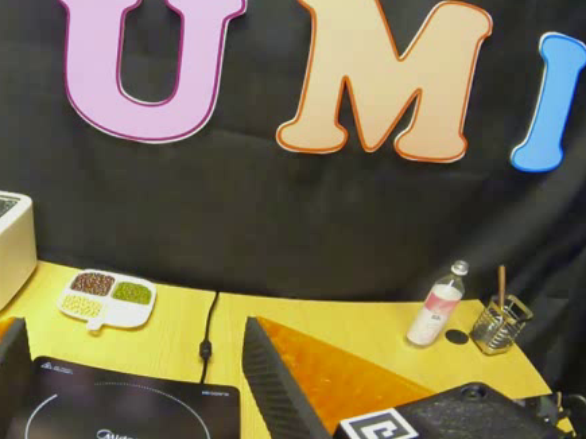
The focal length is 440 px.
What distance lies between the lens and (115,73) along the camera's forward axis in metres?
0.57

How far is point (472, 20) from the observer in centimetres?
58.8

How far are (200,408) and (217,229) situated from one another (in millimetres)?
348

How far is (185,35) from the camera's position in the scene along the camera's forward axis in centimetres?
56.6

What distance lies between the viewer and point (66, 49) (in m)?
0.55

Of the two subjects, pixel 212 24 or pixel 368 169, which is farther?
pixel 368 169

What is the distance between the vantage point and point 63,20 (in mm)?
526

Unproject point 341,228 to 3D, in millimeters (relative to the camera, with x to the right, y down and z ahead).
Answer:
(84, 19, 740)

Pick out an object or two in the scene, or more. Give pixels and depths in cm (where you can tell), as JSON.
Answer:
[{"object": "bottle", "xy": [435, 307], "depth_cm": 66.8}, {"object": "glass holder", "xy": [500, 326]}, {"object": "power cord", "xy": [205, 345]}, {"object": "small bean dish", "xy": [108, 299], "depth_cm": 64.8}]

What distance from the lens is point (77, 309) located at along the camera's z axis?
60.3cm

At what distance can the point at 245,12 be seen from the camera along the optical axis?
0.56m

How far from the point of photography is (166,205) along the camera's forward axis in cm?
68.0

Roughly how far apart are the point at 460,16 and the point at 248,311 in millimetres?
644

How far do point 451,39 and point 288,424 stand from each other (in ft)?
2.19

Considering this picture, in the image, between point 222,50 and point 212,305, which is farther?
point 212,305

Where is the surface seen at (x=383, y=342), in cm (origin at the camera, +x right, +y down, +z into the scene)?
(16.6, 23.7, 70.1)

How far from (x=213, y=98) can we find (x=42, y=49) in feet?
0.96
